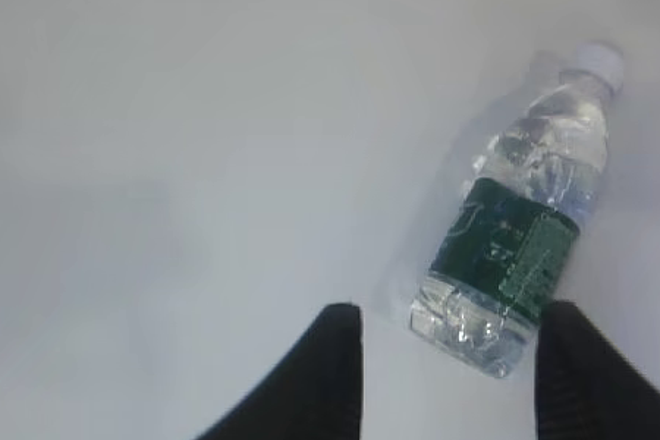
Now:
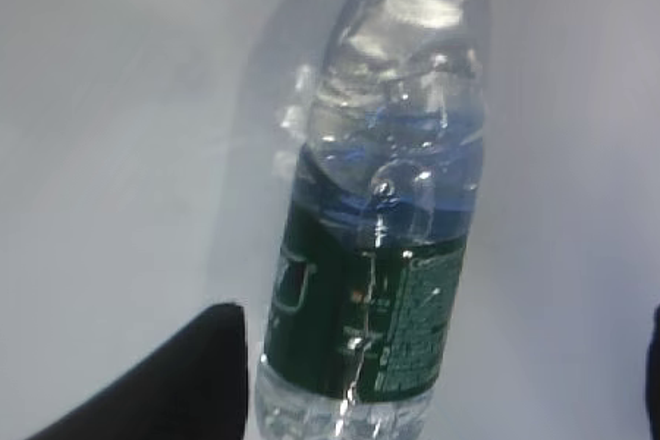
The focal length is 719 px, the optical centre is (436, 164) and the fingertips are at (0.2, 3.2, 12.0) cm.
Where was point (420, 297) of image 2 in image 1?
[541, 242]
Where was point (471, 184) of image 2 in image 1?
[589, 195]
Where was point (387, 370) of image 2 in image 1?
[510, 280]
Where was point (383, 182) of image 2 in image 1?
[536, 170]
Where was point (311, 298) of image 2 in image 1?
[475, 225]
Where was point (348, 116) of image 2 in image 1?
[521, 141]
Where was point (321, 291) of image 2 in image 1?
[483, 221]
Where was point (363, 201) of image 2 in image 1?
[521, 177]
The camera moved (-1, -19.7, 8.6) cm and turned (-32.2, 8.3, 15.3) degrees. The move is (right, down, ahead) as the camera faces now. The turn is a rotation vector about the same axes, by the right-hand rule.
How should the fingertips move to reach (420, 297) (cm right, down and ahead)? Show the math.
Match in image 1: (541, 242)
Lens distortion: small
Without the rotation = (541, 242) rotated by (32.2, -8.3, -15.3) degrees = (400, -201)
Shift in y = -201 − 297 = -498 px
Pixels from centre = -201 − 164 = -365 px
Depth = (focal length × move down − pixels from centre × move ahead) / shift = (719 × (-19.7) − (-365) × 8.6) / (-498) = (-14164.3 − (-3139)) / (-498) = -11025.3 / (-498) = 22.1 cm
Right of the camera = (x − centre x) × depth / focal length = (420 − 436) × 22.1 / 719 = -0.5 cm
Down from the camera = (y − centre y) × depth / focal length = (297 − 164) × 22.1 / 719 = 4.1 cm
From the fingertips = (right, down, depth) − fingertips = (-0.5, 4.1, 22.1) − (0.2, 3.2, 12.0) = (-0.7, 0.9, 10.1) cm
Would closing now pinch that exact spot? no
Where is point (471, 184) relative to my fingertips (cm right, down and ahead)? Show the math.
Match in image 1: (589, 195)
Lens distortion: small
Without the rotation = (589, 195) rotated by (32.2, -8.3, -15.3) degrees = (440, -274)
Shift in y = -274 − 184 = -458 px
Pixels from centre = -274 − 164 = -438 px
Depth = (focal length × move down − pixels from centre × move ahead) / shift = (719 × (-19.7) − (-438) × 8.6) / (-458) = (-14164.3 − (-3766.8)) / (-458) = -10397.5 / (-458) = 22.7 cm
Right of the camera = (x − centre x) × depth / focal length = (471 − 436) × 22.7 / 719 = 1.1 cm
Down from the camera = (y − centre y) × depth / focal length = (184 − 164) × 22.7 / 719 = 0.6 cm
From the fingertips = (right, down, depth) − fingertips = (1.1, 0.6, 22.7) − (0.2, 3.2, 12.0) = (0.9, -2.6, 10.7) cm
Would closing now pinch that exact spot? no
